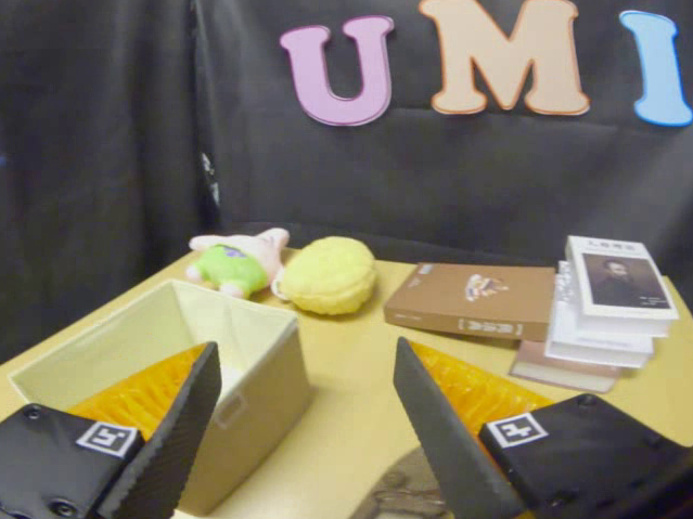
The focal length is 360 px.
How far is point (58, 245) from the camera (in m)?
0.677
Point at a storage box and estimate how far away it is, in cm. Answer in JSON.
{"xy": [183, 316], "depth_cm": 44.0}
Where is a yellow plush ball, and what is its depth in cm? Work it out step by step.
Position in the image: (328, 275)
Edges: (288, 261), (372, 289)
Apparent span = √((372 - 288)² + (289 - 261)²) = 89 px
True span ≈ 15.1 cm
Depth = focal length × true span / apparent span = 360 × 15.1 / 89 = 61.1 cm
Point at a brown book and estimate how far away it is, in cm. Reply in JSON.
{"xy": [482, 300], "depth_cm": 47.3}
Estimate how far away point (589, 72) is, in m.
0.521
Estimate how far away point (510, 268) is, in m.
0.536
